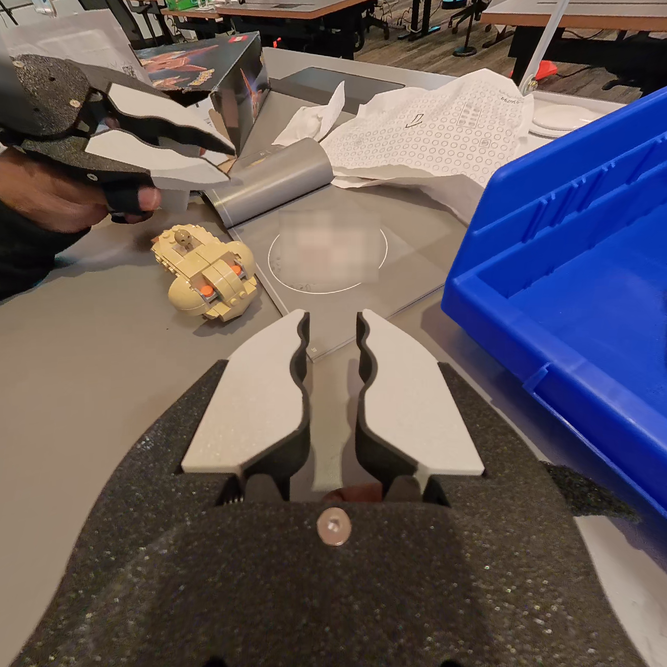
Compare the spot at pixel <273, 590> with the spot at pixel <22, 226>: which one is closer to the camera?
the spot at pixel <273, 590>

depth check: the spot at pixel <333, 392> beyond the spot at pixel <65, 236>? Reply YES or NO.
NO

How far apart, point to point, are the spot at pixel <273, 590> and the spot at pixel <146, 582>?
about 2.0 cm

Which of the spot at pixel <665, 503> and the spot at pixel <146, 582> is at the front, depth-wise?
the spot at pixel <146, 582>

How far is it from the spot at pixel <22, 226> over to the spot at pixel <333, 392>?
about 30.2 cm

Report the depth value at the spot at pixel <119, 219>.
about 27.0 cm

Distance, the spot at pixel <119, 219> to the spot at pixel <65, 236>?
about 4.9 cm

